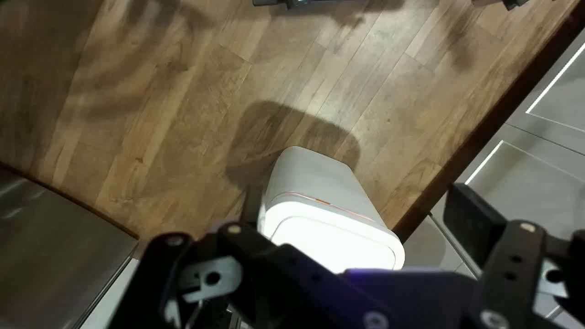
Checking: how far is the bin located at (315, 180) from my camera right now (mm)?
1027 millimetres
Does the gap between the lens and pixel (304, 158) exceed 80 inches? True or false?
False
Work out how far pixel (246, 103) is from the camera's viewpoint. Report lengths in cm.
129.9 centimetres
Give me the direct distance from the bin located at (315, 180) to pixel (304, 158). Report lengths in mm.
205 millimetres
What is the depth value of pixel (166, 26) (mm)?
1202 millimetres
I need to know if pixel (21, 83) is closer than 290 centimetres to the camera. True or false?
True
